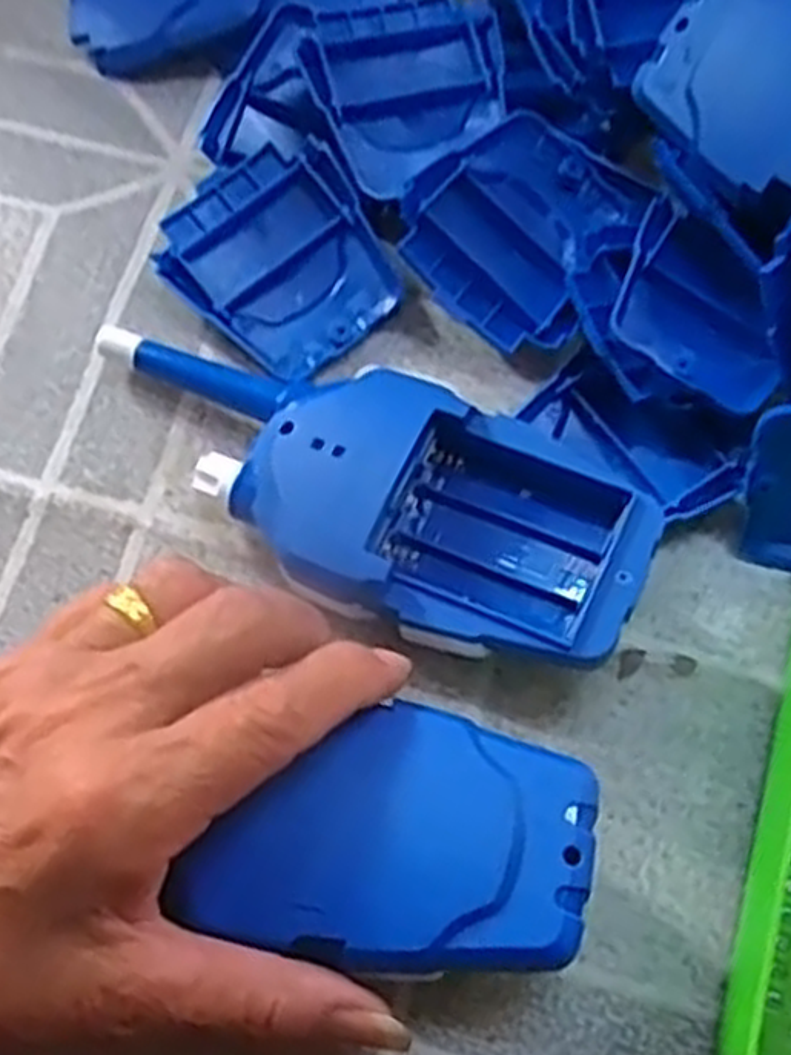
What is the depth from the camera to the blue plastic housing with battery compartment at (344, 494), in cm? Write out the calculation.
Edges: (95, 335), (650, 566)
Actual size across the view: about 16.1 cm
Size in pixels = sqrt((650 - 95)^2 + (566 - 335)^2) = 601 px
Focal length: about 1140 px
Depth = focal length * actual size / size in pixels = 1140 * 16.1 / 601 = 30.5 cm
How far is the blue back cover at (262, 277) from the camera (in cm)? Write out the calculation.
Edges: (208, 177), (363, 339)
Actual size across the view: about 6.6 cm
Size in pixels = sqrt((363 - 208)^2 + (339 - 177)^2) = 224 px
Depth = focal length * actual size / size in pixels = 1140 * 6.6 / 224 = 33.6 cm
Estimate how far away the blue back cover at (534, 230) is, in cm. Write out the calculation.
Edges: (575, 139), (456, 317)
Actual size across the view: about 6.2 cm
Size in pixels = sqrt((575 - 456)^2 + (317 - 139)^2) = 214 px
Depth = focal length * actual size / size in pixels = 1140 * 6.2 / 214 = 33.0 cm
